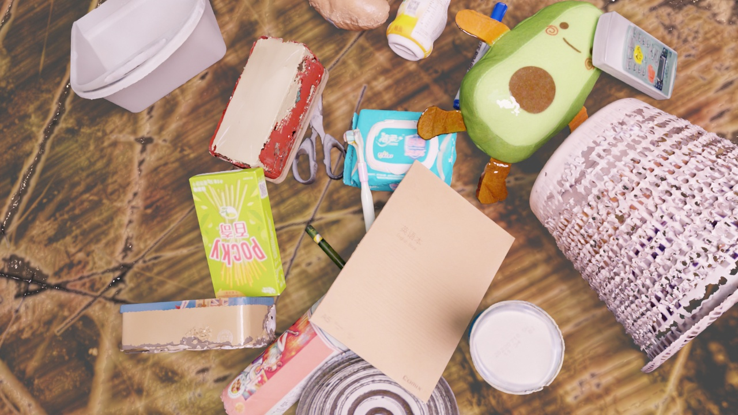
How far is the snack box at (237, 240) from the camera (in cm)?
63.6
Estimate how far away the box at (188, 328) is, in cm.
62.7
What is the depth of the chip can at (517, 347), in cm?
49.4
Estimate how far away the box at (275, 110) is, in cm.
66.3
